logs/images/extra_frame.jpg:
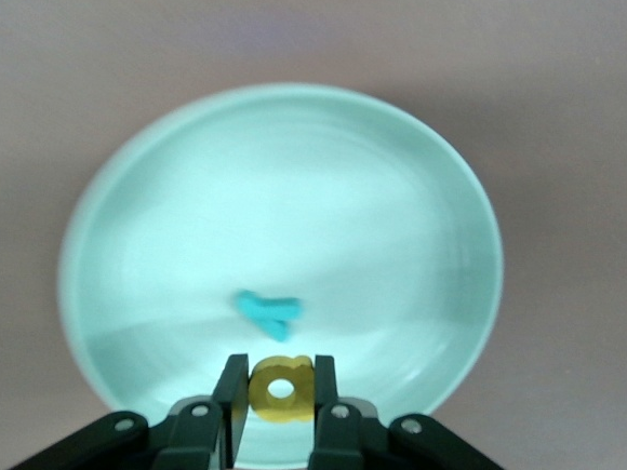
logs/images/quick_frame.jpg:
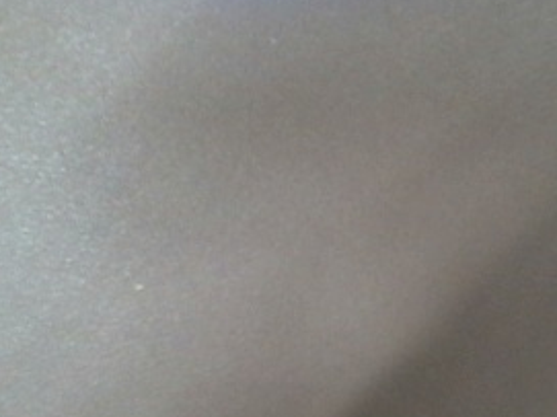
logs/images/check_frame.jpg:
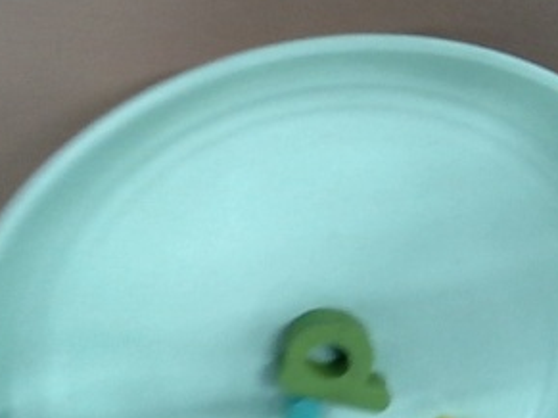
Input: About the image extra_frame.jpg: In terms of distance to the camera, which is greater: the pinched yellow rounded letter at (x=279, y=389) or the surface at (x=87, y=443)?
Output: Given the pinched yellow rounded letter at (x=279, y=389) and the surface at (x=87, y=443), the farther one from the lens is the pinched yellow rounded letter at (x=279, y=389).
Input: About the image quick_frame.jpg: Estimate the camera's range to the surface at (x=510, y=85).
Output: The estimated depth of the surface at (x=510, y=85) from the camera is 14.1 cm.
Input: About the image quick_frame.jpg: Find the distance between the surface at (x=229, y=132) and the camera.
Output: Seen from the camera, the surface at (x=229, y=132) lies at a depth of 14.4 cm.
